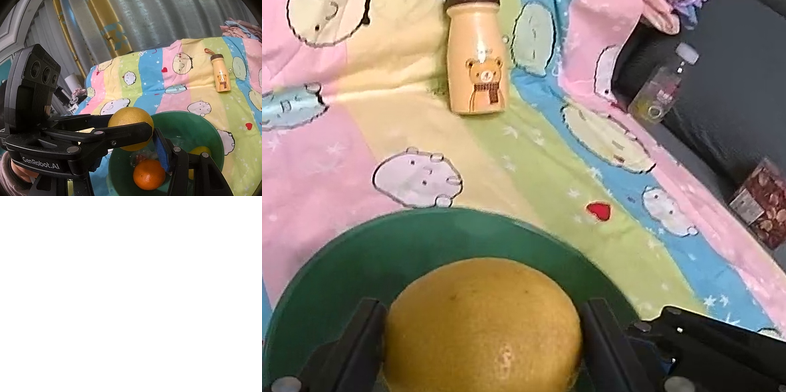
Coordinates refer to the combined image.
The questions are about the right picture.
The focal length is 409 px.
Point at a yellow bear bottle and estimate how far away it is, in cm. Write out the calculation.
Location: (475, 57)
Edge pixels: (447, 54), (504, 50)
Apparent size = √((504 - 447)² + (54 - 50)²) = 57 px
Actual size ≈ 6.3 cm
Depth = focal length · actual size / apparent size = 409 · 6.3 / 57 = 45.2 cm
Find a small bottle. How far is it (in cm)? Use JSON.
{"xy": [663, 83], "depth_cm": 63.7}
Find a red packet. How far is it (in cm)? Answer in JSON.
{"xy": [770, 203], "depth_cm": 52.4}
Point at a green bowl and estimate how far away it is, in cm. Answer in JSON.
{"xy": [328, 289], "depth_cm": 20.2}
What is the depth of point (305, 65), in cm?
36.6
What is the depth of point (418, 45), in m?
0.437
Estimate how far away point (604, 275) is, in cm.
24.1
